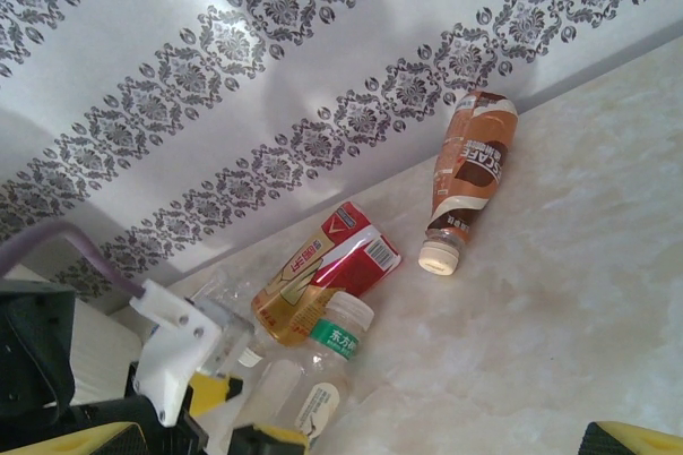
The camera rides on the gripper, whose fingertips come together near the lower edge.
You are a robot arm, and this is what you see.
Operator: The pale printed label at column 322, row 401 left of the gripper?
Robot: Yep.
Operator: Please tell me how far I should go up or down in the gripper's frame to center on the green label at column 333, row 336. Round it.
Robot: Down by 13cm.
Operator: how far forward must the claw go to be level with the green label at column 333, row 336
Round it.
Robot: 23cm.
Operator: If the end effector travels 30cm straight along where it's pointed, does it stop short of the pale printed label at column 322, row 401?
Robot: Nope.
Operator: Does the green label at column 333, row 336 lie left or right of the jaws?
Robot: Left.
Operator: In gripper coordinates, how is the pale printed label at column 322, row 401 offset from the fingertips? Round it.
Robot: Left by 3cm, down by 16cm, forward by 20cm.
